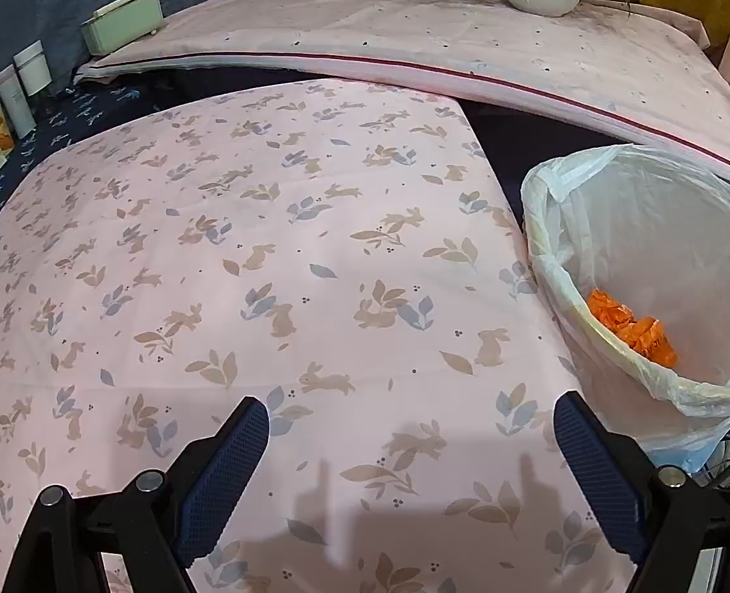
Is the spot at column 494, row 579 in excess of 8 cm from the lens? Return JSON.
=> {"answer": true}
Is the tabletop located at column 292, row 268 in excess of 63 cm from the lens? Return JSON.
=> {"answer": false}
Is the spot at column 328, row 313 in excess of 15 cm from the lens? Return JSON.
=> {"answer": true}
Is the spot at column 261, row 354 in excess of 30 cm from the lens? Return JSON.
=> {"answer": false}
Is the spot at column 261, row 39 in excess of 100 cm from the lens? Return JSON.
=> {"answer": false}
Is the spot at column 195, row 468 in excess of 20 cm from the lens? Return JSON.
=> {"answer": false}
